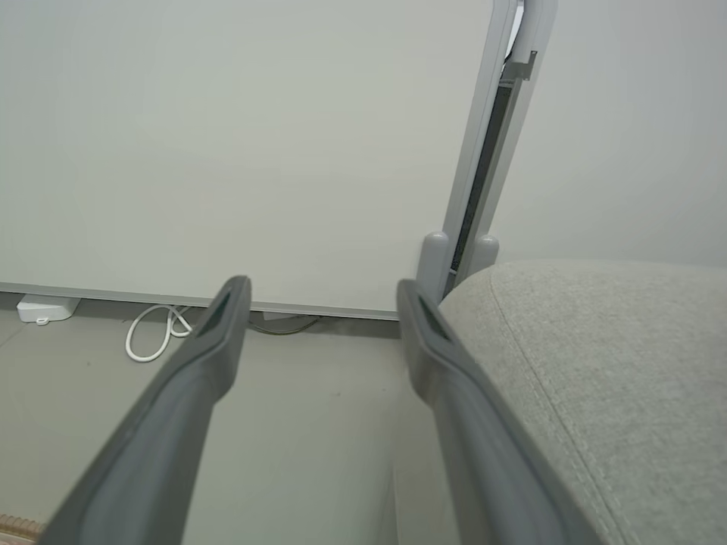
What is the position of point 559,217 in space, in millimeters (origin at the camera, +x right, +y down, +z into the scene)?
(304, -86, 606)

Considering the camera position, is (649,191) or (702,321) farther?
(649,191)

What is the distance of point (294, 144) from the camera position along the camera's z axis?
52.2 centimetres

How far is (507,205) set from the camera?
1.950 feet

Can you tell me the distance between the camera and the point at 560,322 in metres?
0.242

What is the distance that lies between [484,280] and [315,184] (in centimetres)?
32.4

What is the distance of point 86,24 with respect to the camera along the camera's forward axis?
42.5 cm

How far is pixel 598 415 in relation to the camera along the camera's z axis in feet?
0.596

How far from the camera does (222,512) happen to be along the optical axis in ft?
1.400

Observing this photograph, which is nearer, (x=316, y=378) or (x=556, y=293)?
(x=556, y=293)

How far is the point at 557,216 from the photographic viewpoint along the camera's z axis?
0.605 metres

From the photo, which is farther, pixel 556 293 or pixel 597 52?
pixel 597 52

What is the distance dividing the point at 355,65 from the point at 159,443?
515 mm

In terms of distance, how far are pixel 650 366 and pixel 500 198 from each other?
425mm

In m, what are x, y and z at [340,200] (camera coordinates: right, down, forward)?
(-0.037, -0.110, 0.570)

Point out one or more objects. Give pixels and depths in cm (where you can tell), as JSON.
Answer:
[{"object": "plain white wall panel", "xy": [148, 136], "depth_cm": 50.1}, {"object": "grey seat", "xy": [640, 378], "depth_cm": 19.3}, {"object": "white cable", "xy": [155, 337]}]

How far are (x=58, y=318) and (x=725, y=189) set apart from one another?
1163 mm

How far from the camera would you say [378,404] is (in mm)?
600
